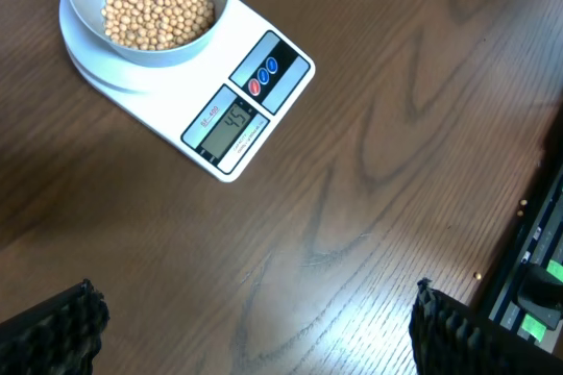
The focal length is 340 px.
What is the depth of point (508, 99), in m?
0.387
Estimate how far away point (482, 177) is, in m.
0.366
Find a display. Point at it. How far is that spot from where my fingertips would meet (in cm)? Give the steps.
Where the fingertips would meet: at (258, 307), depth ≈ 9.5 cm
Display: at (231, 124), depth ≈ 31.2 cm
Ahead = object depth - fingertip depth = 31.2 - 9.5 = 21.7 cm
Right of the fingertips ≈ -2.6 cm
Down from the fingertips ≈ -9.2 cm
Total distance = √(ahead² + right² + down²) = √(21.7² + (-2.6)² + (-9.2)²) = 23.7 cm
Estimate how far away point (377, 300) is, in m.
0.327
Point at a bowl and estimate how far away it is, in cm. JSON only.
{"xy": [155, 58], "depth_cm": 25.7}
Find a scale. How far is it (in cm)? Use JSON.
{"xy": [213, 102], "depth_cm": 30.9}
